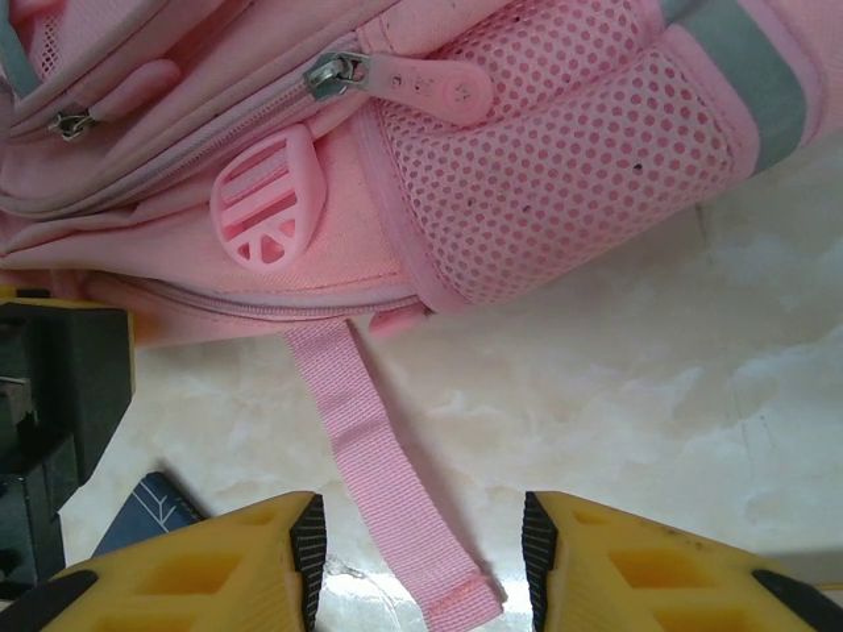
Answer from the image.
> Tell me which of the round ribbed badge and the flat webbing strap is more distant from the lens.
flat webbing strap
> How much is the width of the round ribbed badge, in cm? No need to be exact. Digits only.
3
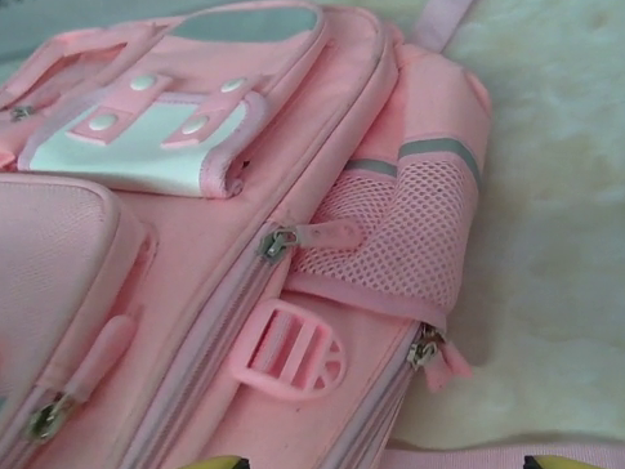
> How much is the width of the plastic buckle, in cm? No need to be exact. Digits only.
4
